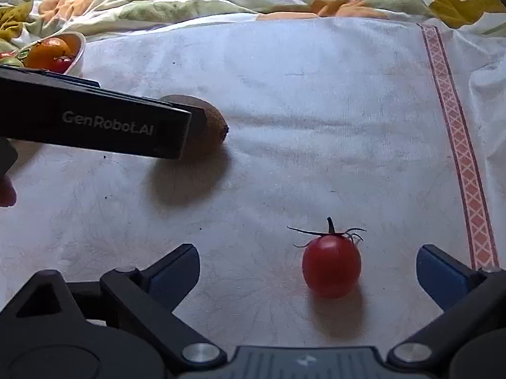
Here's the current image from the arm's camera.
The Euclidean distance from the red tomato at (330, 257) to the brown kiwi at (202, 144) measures 12.5 centimetres.
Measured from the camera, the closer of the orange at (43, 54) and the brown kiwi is the brown kiwi.
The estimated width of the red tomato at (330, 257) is 3.1 centimetres.
